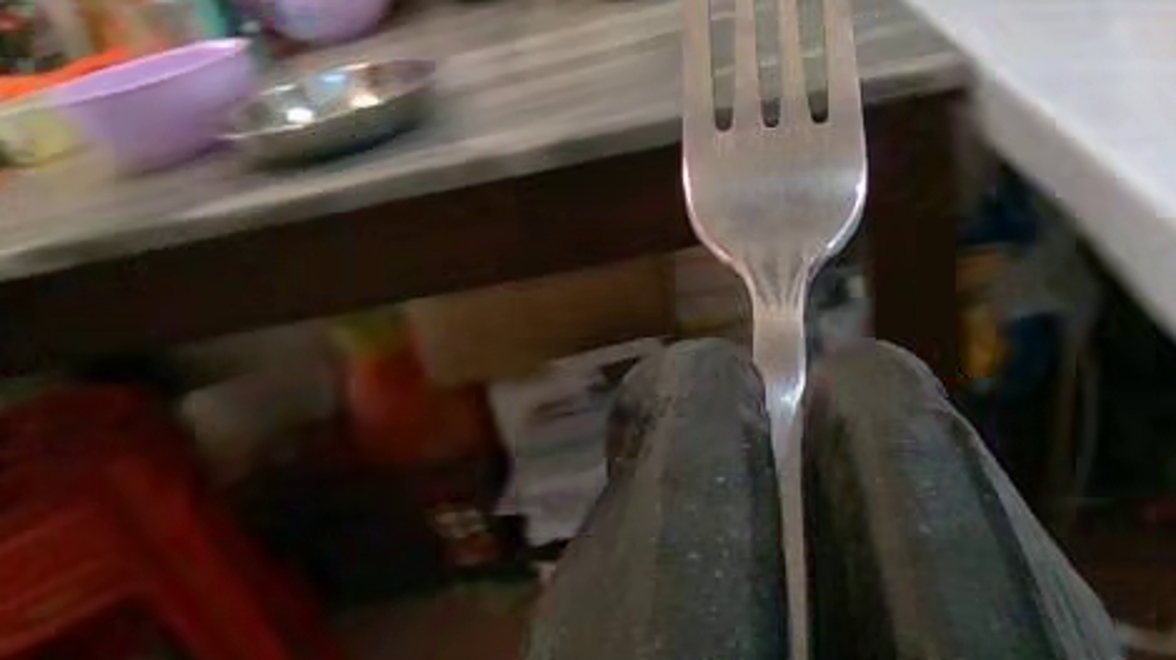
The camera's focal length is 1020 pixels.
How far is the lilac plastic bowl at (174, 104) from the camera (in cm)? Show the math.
Real span ≈ 12.0 cm
Opposite edges: (86, 134), (257, 77)
Span in the image = √((257 − 86)² + (134 − 77)²) = 180 px
Distance = focal length × real span ÷ span in the image = 1020 × 12.0 ÷ 180 = 68.0 cm
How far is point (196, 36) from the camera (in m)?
0.914
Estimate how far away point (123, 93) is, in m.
0.674
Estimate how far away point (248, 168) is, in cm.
66.7
